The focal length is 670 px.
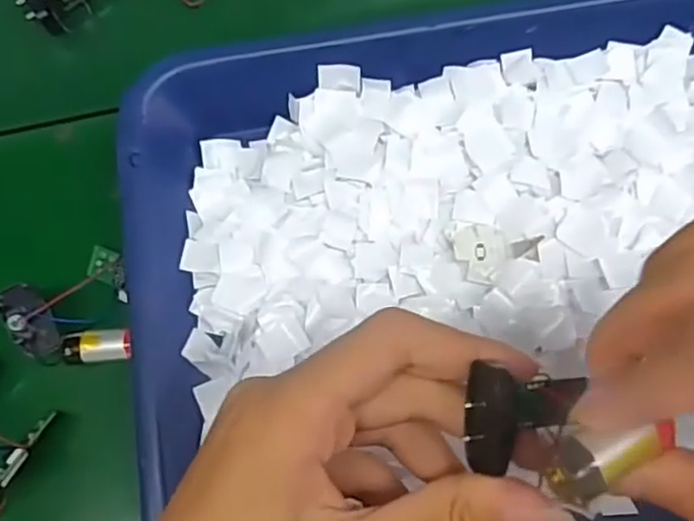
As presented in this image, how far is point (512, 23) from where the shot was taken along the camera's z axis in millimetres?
316

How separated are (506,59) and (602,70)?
4.9 centimetres

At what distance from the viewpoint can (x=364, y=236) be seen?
1.019ft

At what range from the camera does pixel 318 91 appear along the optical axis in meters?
0.332

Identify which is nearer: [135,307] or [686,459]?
[686,459]

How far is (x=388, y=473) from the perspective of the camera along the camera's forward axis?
21.9 centimetres

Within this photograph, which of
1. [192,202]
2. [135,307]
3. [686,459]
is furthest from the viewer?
[192,202]

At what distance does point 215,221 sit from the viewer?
324mm

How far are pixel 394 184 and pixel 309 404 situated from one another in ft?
0.546

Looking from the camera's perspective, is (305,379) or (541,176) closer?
(305,379)

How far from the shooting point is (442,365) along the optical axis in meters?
0.190

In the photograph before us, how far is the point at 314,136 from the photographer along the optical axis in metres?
0.328

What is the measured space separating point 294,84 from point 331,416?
0.199 meters

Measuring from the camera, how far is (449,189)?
31.4 cm

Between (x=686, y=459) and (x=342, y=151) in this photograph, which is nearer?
(x=686, y=459)

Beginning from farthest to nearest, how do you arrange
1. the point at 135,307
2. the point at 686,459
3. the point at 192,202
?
the point at 192,202
the point at 135,307
the point at 686,459

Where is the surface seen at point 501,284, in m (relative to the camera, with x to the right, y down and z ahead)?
(0.070, 0.011, 0.298)

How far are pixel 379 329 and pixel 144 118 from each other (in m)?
0.183

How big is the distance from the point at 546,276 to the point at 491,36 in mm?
118

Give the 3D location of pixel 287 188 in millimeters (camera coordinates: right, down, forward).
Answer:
(-28, -34, 325)

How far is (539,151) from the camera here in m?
0.317

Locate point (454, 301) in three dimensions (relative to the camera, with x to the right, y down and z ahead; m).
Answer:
(0.049, 0.018, 0.299)

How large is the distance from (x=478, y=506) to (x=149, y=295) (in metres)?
0.178
